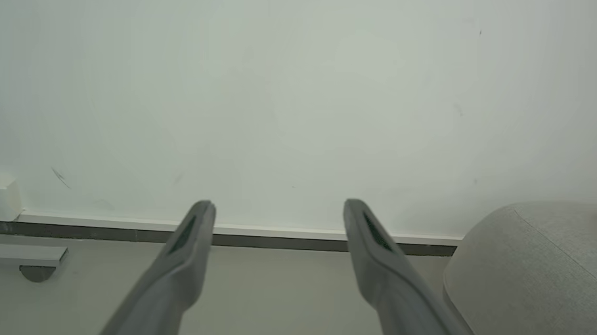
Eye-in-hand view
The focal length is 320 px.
Prompt: What distance is the surface at (324, 304) from the camera at? Report lengths in inches. No need to be exact.
Response: I'd estimate 29 in.

Prompt: Between the surface at (550, 329) and the surface at (111, 231), which is nearer the lens?
Response: Pretty sure it's the surface at (550, 329).

Prompt: The surface at (117, 226) closer than 17 in to the lens? Write 1 for yes and 0 for no.
Response: 0

Prompt: The surface at (512, 330): more than 40 in from the lens or not? Write 1 for yes and 0 for no.
Response: 0

Prompt: Can you tell how far the surface at (115, 52) is from the camera? Report lengths in inches. No need to be exact.
Response: The depth is 23 in.

